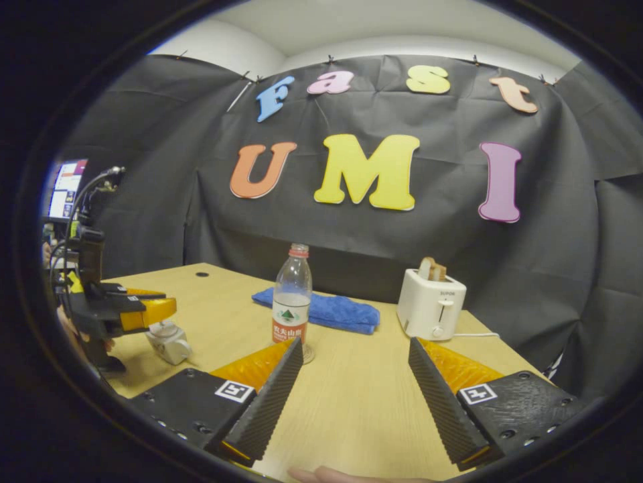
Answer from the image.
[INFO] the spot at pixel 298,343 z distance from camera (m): 0.135
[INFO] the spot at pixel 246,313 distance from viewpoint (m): 0.503
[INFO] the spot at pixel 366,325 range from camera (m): 0.483
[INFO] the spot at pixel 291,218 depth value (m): 0.810
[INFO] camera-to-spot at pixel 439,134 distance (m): 0.586
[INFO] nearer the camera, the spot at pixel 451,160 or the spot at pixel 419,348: spot at pixel 419,348
